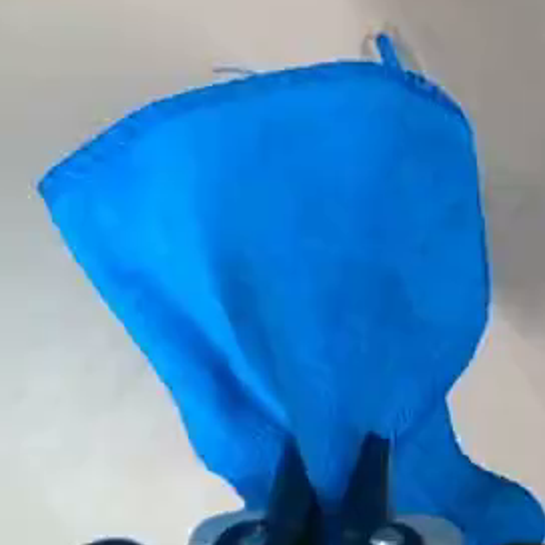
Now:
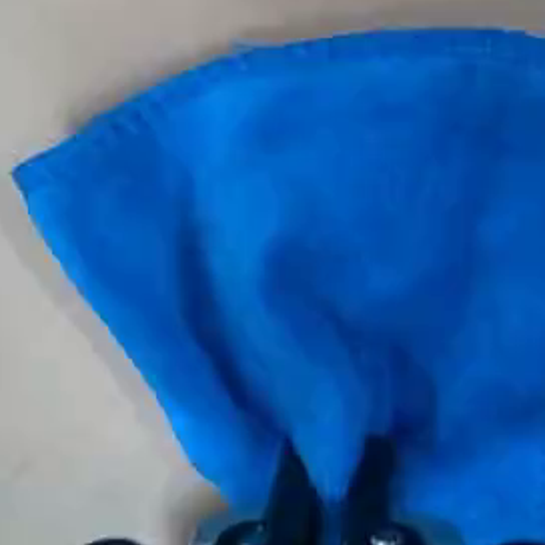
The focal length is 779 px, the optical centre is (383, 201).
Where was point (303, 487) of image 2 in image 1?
on the gripper
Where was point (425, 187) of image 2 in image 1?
out of view
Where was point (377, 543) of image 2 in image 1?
on the gripper
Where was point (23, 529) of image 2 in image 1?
out of view
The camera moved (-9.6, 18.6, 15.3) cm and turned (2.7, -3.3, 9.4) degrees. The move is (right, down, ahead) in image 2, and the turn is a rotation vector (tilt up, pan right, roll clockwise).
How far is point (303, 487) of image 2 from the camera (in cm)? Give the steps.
In image 1: it moves with the camera, so can't triangulate
Depth ~ 13.0 cm
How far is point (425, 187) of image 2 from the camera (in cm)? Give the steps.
In image 1: out of view, so can't triangulate
Depth ~ 15.6 cm
